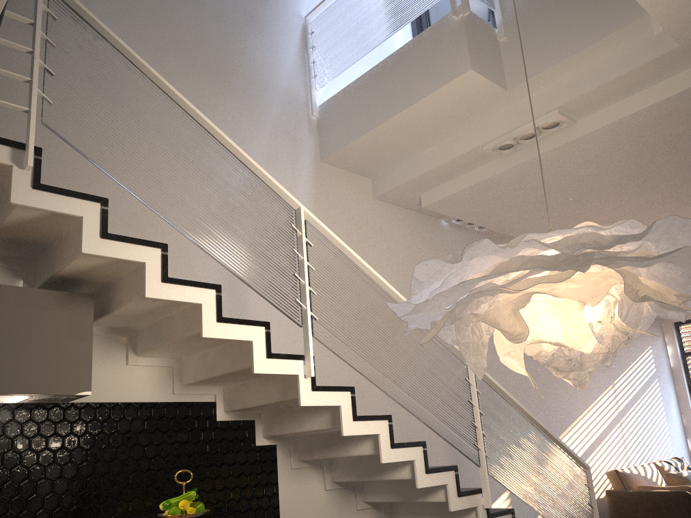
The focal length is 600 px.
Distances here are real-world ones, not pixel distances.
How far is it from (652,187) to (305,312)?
3.79m

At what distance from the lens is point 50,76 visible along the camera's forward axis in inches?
108

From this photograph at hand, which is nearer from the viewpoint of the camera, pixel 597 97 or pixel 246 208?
pixel 246 208

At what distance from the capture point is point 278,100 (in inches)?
200

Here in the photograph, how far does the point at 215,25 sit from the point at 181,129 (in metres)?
2.05

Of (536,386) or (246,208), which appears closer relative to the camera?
(536,386)

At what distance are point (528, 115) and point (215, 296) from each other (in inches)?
107

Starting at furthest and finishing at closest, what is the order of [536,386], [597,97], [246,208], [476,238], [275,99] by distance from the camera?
[476,238]
[275,99]
[597,97]
[246,208]
[536,386]

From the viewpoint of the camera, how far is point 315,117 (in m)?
5.34

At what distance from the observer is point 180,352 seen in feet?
11.7

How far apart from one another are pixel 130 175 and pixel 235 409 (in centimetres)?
165

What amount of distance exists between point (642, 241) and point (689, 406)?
8.71m

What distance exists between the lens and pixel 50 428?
3168 mm

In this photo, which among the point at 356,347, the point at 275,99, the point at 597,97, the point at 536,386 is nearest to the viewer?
the point at 536,386

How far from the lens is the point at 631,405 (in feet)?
26.4

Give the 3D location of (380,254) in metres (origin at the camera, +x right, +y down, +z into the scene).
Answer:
(0.31, -0.04, 5.42)

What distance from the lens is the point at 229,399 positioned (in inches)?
152

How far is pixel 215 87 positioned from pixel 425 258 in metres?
2.48

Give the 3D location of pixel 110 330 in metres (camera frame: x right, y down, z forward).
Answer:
(-1.38, 0.42, 3.54)

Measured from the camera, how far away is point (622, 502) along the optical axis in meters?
6.39

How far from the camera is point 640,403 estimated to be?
8.25 meters

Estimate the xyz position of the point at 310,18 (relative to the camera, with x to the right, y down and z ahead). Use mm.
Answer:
(-318, -2171, 5589)

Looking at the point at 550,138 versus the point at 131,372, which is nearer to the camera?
the point at 131,372
